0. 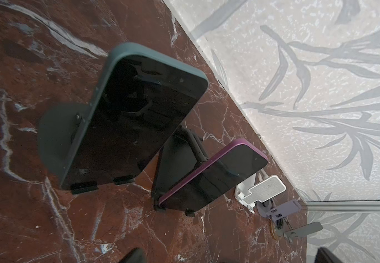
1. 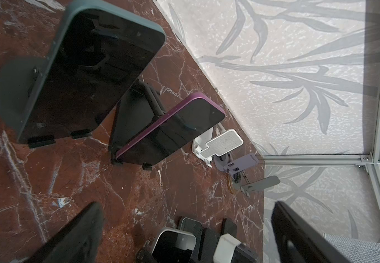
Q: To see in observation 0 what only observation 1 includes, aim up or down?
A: down
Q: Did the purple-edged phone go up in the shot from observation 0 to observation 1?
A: yes
